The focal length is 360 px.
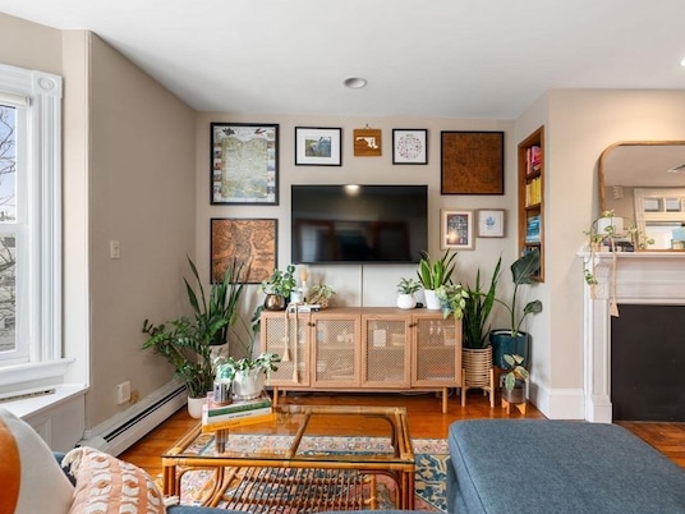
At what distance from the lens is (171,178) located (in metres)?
2.96

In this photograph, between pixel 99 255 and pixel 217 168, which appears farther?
pixel 217 168

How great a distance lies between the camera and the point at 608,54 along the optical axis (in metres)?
2.13

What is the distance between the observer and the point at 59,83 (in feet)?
6.99

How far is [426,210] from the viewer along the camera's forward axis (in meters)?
3.12

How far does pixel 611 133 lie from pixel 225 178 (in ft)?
10.3

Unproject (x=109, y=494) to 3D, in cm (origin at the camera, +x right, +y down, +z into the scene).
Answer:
(-48, 49, 78)

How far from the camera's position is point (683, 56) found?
211cm

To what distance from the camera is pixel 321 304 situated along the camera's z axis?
3.08 metres

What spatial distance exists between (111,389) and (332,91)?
8.16 feet

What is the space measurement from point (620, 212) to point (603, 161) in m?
0.39

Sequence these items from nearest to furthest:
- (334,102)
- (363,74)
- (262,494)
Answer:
(262,494) → (363,74) → (334,102)

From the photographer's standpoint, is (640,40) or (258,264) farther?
(258,264)

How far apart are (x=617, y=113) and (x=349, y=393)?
304 cm

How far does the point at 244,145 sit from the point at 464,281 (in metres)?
2.34

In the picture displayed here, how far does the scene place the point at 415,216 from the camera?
313 centimetres

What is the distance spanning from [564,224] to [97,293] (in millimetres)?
3104

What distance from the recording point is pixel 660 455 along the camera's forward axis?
3.71ft

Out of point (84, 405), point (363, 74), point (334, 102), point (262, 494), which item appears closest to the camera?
point (262, 494)

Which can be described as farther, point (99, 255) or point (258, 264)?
point (258, 264)

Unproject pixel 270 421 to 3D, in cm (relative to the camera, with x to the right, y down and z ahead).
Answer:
(-33, 76, 169)

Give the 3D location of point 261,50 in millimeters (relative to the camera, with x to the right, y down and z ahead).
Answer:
(-487, -1263, 2268)

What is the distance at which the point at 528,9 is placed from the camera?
5.80 feet
